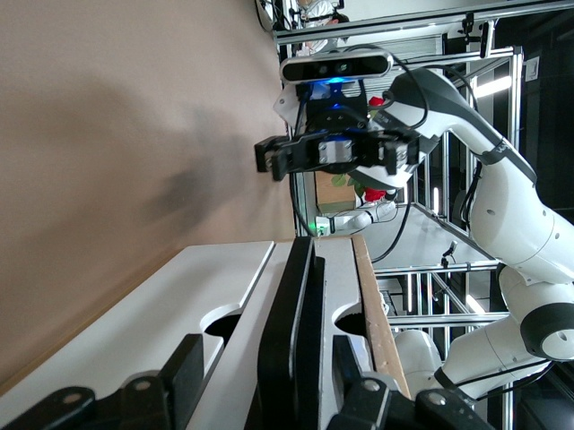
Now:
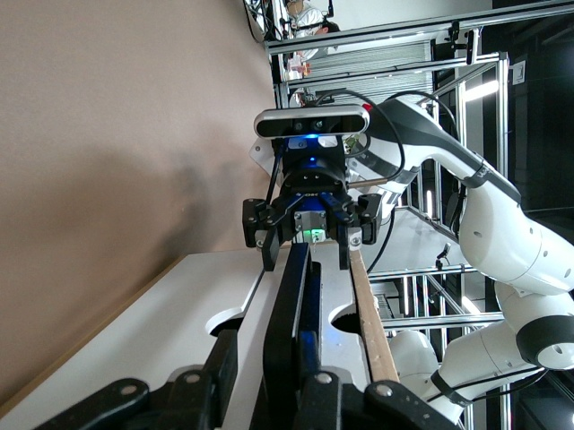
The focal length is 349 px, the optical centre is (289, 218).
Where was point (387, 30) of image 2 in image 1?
[399, 21]
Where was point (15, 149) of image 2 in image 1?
out of view
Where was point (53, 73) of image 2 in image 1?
[43, 48]
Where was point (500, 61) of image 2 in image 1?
[514, 56]
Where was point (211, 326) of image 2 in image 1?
[206, 323]
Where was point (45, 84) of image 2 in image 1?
[34, 60]
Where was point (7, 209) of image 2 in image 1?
out of view
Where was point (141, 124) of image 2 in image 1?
[140, 108]
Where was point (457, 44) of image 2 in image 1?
[471, 36]
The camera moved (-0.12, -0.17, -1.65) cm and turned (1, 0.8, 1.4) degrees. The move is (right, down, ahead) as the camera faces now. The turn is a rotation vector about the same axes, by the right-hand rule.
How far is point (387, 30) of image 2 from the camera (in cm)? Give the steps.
In image 1: (399, 21)
Lens distortion: small
With the camera's turn undone = (399, 21) rotated by (-1, -0.8, -1.4) degrees = (388, 27)
Disparity in y = 27 − 30 = -3 px, too small to triangulate
Estimated depth ≈ 123.8 cm
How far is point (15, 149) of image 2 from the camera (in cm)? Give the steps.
In image 1: out of view, so can't triangulate
Estimated depth ≈ 20.9 cm
